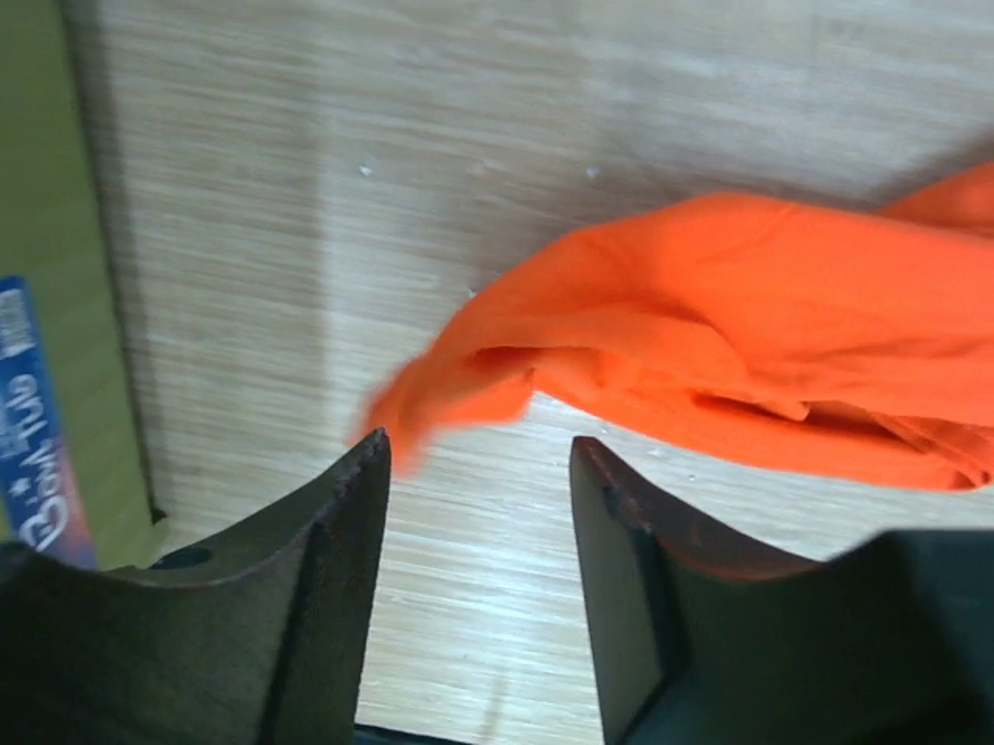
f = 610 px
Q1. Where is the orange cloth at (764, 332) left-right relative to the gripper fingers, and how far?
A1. It comes to 9.6 centimeters right.

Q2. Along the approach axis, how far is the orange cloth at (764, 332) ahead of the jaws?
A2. 6.4 centimeters more.

